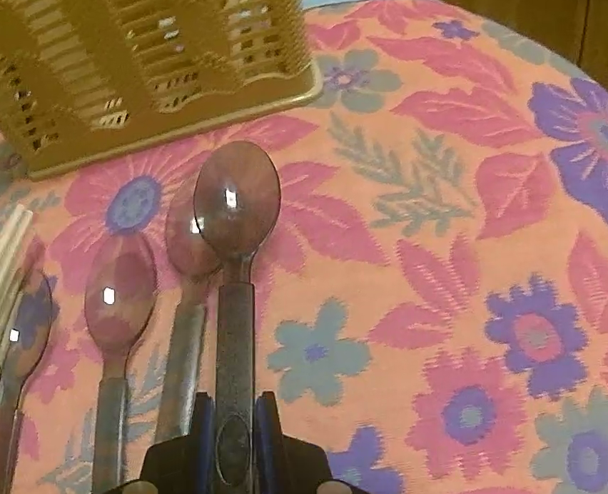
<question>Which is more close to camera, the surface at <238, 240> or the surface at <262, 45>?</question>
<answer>the surface at <238, 240></answer>
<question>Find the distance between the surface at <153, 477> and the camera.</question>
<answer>about 7.7 cm</answer>
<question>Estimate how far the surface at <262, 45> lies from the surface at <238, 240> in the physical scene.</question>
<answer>about 10.8 cm</answer>
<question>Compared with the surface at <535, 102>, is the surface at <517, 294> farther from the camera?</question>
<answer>no</answer>
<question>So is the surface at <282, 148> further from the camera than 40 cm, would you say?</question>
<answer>no</answer>
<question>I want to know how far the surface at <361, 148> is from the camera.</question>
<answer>about 20.4 cm</answer>
